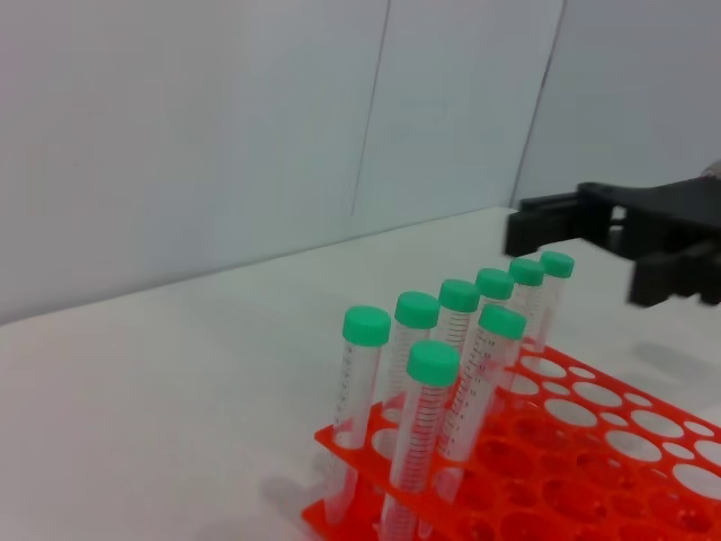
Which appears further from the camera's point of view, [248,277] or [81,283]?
[248,277]

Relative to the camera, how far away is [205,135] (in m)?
0.556

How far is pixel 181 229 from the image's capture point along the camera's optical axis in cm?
57.5

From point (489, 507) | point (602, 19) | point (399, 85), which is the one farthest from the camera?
point (602, 19)

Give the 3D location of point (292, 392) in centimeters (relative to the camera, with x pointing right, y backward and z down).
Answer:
(-4.0, -45.8, 8.0)

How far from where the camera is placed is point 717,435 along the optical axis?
15.55 inches

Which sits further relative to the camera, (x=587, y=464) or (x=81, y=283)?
(x=81, y=283)

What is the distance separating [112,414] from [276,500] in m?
0.115

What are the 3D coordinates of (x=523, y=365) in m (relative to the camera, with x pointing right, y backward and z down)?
(0.107, -0.431, 0.058)

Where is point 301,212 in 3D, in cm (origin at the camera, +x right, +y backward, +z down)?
(-5.1, -68.2, -6.0)

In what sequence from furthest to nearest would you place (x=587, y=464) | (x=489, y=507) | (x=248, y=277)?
(x=248, y=277) > (x=587, y=464) > (x=489, y=507)

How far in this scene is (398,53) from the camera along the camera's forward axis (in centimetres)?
69.9

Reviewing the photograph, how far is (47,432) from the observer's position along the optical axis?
0.380 metres

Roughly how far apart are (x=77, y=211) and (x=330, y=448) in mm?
287

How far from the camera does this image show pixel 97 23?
45.6 centimetres

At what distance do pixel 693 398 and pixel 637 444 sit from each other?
0.202 metres

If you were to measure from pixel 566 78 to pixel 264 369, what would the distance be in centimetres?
67.6

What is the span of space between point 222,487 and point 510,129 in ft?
2.361

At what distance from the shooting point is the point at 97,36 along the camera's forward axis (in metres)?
0.460

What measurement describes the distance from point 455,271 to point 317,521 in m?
0.430

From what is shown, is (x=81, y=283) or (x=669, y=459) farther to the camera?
(x=81, y=283)

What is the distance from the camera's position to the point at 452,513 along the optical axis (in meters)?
0.295

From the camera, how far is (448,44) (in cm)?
76.0
